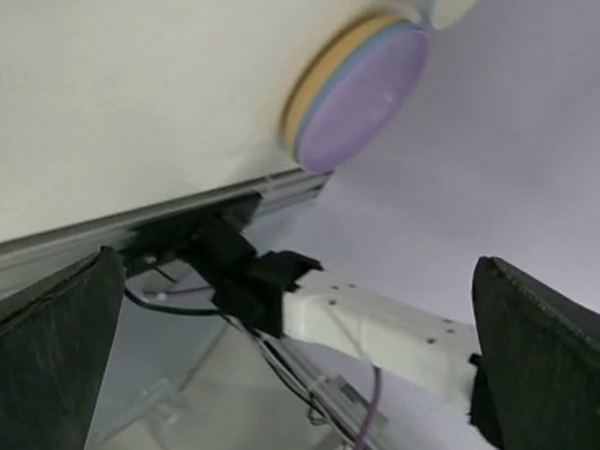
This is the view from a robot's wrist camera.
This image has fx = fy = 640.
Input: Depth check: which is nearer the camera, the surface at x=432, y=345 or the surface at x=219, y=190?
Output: the surface at x=432, y=345
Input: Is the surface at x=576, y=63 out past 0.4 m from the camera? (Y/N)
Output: Y
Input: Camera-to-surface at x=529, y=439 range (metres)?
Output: approx. 0.11 m
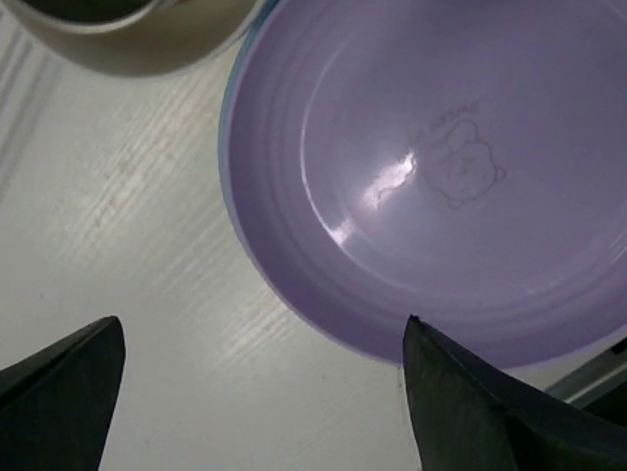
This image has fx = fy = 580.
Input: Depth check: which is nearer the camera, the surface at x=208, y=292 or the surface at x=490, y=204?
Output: the surface at x=490, y=204
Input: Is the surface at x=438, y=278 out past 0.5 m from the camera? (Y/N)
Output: N
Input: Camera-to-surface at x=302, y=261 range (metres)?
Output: approx. 0.27 m
